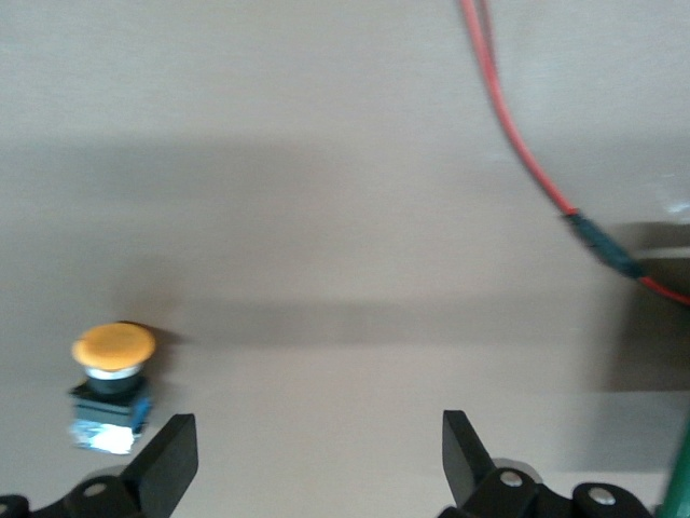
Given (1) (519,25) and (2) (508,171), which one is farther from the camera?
(2) (508,171)

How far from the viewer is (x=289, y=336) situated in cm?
26.2

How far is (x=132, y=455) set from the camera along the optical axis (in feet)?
0.97

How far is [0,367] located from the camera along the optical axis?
26.9cm

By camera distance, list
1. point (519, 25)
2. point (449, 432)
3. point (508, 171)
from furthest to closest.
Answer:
point (508, 171) → point (519, 25) → point (449, 432)

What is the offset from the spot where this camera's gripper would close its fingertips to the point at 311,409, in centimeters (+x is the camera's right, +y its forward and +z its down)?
(-1.5, 11.8, 3.6)

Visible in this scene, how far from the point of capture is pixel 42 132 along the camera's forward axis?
0.710 ft

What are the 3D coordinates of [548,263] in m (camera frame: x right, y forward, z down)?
(0.118, 0.246, 0.000)

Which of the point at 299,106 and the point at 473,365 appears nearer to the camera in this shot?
the point at 299,106

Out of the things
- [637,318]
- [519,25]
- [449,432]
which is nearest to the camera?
[449,432]

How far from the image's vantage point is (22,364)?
269 mm

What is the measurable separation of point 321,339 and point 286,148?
4.63 inches

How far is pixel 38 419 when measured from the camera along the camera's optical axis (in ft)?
0.93

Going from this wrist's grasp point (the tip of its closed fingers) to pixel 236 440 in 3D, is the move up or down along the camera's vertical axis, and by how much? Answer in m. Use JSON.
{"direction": "down", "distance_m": 0.062}

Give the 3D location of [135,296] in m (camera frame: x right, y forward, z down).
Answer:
(-0.129, 0.252, 0.020)

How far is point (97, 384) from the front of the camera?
242 mm

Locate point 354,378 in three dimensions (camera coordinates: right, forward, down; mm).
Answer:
(4, 274, 75)

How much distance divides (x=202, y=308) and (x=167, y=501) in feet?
0.46

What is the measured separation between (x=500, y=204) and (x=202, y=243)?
0.17 metres

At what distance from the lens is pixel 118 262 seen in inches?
9.60

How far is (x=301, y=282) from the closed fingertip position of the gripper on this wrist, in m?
0.10

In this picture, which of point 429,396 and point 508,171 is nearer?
point 508,171

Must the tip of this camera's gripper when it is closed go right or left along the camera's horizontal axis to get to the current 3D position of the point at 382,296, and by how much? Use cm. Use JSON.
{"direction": "right", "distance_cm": 3.1}

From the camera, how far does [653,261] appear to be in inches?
9.67

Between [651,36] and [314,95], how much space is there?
0.17 m

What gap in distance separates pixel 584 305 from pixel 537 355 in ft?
0.14

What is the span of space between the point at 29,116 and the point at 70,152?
0.03 meters
